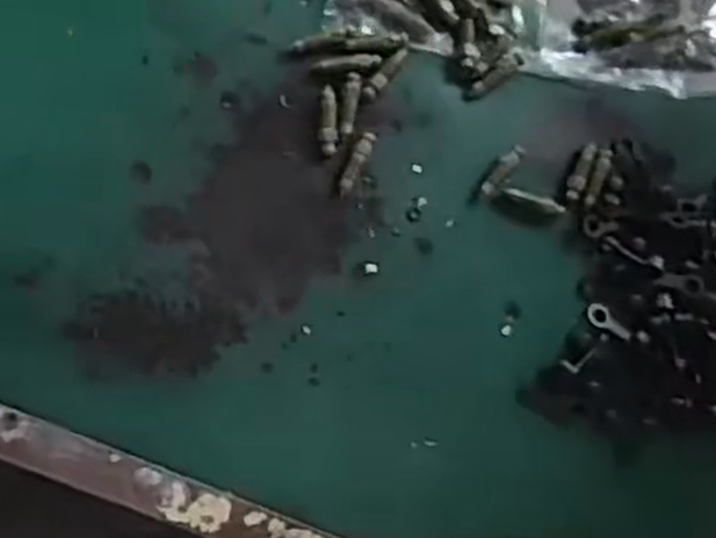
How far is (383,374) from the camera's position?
0.37m

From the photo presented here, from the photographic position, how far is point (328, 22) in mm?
364

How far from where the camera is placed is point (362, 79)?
36.4 cm

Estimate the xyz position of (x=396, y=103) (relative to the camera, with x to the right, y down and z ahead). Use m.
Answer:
(0.016, -0.073, 0.373)

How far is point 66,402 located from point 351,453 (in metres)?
0.12

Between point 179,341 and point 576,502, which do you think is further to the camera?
point 576,502

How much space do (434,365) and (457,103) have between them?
0.12m

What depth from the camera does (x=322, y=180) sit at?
0.36 metres

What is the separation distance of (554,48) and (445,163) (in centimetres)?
7.4

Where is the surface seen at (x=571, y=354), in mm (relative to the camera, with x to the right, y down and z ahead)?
(93, 37, 389)

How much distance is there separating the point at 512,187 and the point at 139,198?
163 millimetres

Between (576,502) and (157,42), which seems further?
(576,502)

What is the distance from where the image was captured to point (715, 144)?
0.39 meters

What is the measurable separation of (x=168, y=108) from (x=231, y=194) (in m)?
0.04

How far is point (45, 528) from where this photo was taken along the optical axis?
1.487ft

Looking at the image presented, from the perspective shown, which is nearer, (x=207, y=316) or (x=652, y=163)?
(x=207, y=316)

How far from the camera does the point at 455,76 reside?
376 mm

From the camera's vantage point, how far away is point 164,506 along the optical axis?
350mm

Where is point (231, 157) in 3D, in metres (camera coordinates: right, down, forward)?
(-0.054, -0.048, 0.359)

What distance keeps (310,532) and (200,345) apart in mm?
91

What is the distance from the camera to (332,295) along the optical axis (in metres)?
0.37
